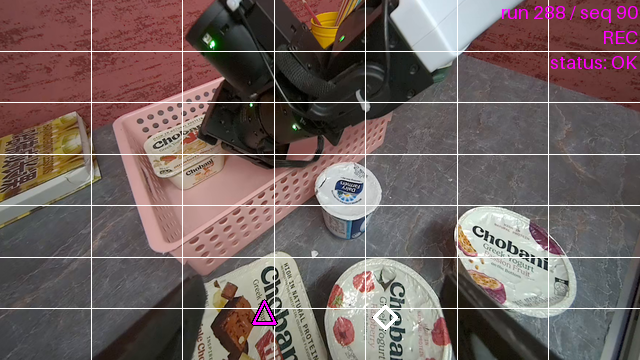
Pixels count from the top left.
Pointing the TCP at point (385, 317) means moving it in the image down.
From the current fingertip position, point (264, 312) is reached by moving 51 mm left, 129 mm down and 68 mm forward.
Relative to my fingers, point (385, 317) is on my right.
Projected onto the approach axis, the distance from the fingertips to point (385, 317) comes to 60 mm.
